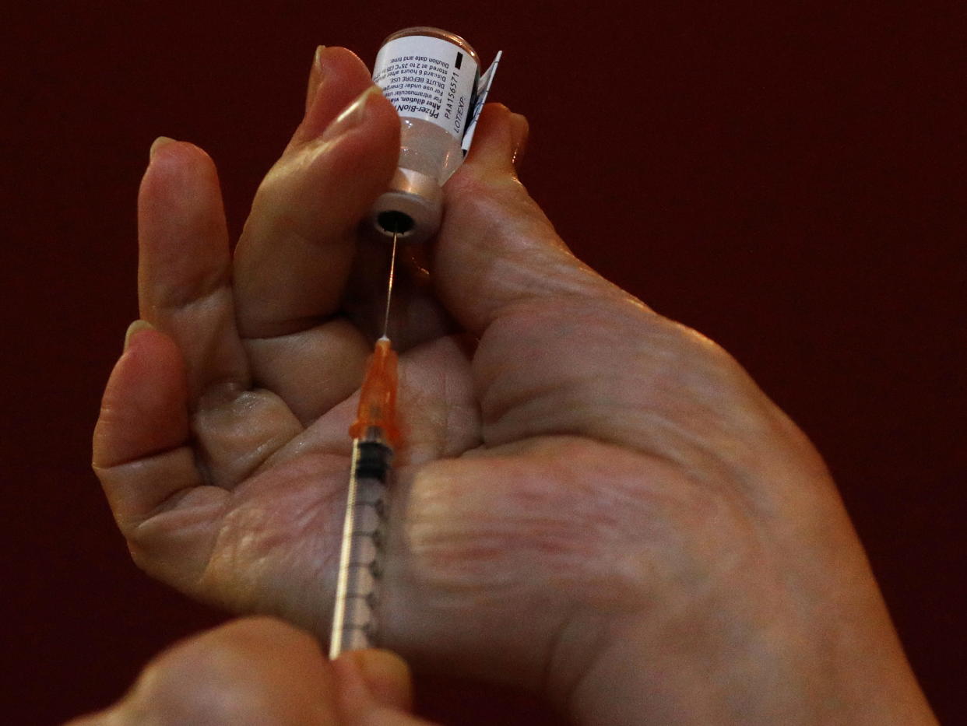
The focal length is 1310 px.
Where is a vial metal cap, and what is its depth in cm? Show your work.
Position in the image: (409, 207)
Endpoints: (383, 234), (435, 180)
Size in the image = √((435 - 383)² + (234 - 180)²) = 75 px
True size ≈ 1.2 cm
Distance = focal length × true size / size in the image = 1310 × 1.2 / 75 = 21.0 cm
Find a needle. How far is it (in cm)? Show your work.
Position in the image: (390, 286)
Endpoints: (384, 339), (395, 231)
Size in the image = √((395 - 384)² + (339 - 231)²) = 109 px
True size ≈ 1.8 cm
Distance = focal length × true size / size in the image = 1310 × 1.8 / 109 = 21.6 cm
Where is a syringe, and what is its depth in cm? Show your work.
Position in the image: (367, 495)
Endpoints: (349, 649), (395, 234)
Size in the image = √((395 - 349)² + (649 - 234)²) = 418 px
True size ≈ 5.8 cm
Distance = focal length × true size / size in the image = 1310 × 5.8 / 418 = 18.2 cm
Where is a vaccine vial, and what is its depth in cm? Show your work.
Position in the image: (426, 124)
Endpoints: (410, 240), (435, 29)
Size in the image = √((435 - 410)² + (240 - 29)²) = 212 px
True size ≈ 3.5 cm
Distance = focal length × true size / size in the image = 1310 × 3.5 / 212 = 21.6 cm
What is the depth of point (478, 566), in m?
0.181
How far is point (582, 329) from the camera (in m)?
0.201
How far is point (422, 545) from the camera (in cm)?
18.3
